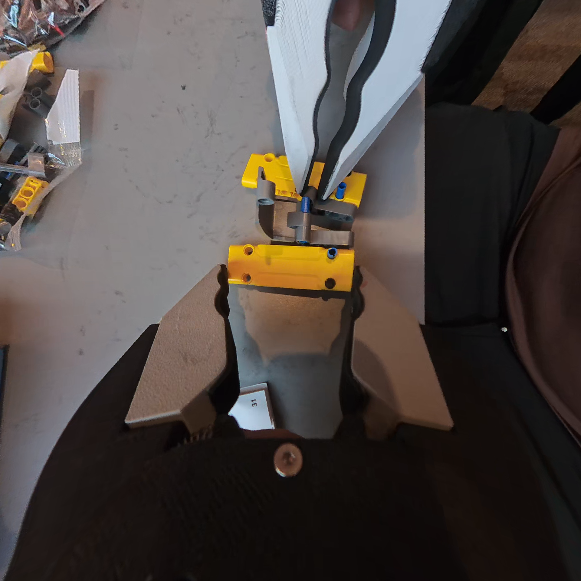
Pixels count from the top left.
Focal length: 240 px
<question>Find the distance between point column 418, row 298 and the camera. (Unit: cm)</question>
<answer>Roughly 15.0 cm</answer>
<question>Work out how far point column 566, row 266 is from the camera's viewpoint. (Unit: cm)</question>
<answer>Roughly 19.4 cm</answer>
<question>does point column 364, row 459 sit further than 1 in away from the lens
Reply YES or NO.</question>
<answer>YES</answer>
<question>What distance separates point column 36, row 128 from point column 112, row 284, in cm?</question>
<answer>Roughly 12.2 cm</answer>
